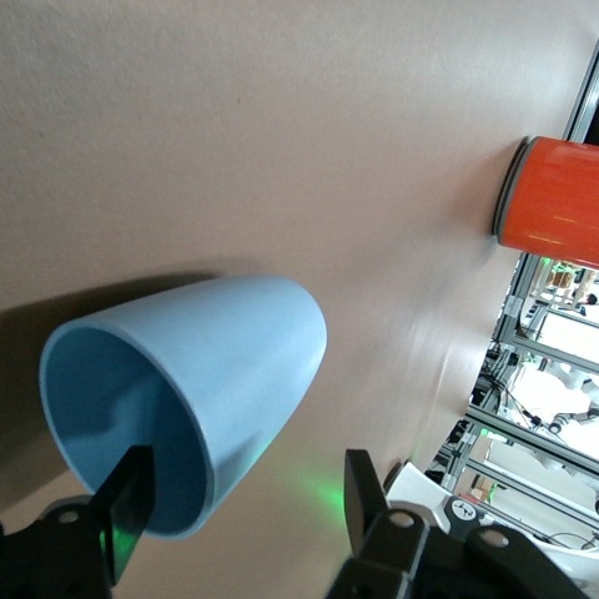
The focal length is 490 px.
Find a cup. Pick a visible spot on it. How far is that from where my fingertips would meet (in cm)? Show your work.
Where the fingertips would meet: at (249, 487), depth ≈ 16.4 cm
Cup: at (196, 371), depth ≈ 14.2 cm
Ahead = object depth - fingertip depth = 14.2 - 16.4 = -2.2 cm
Right of the fingertips ≈ -1.4 cm
Down from the fingertips ≈ -4.3 cm
Straight-line distance = sqrt(ahead^2 + right^2 + down^2) = sqrt((-2.2)^2 + (-1.4)^2 + (-4.3)^2) = 5.0 cm
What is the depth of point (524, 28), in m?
0.53
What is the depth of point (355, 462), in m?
0.15
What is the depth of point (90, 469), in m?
0.17
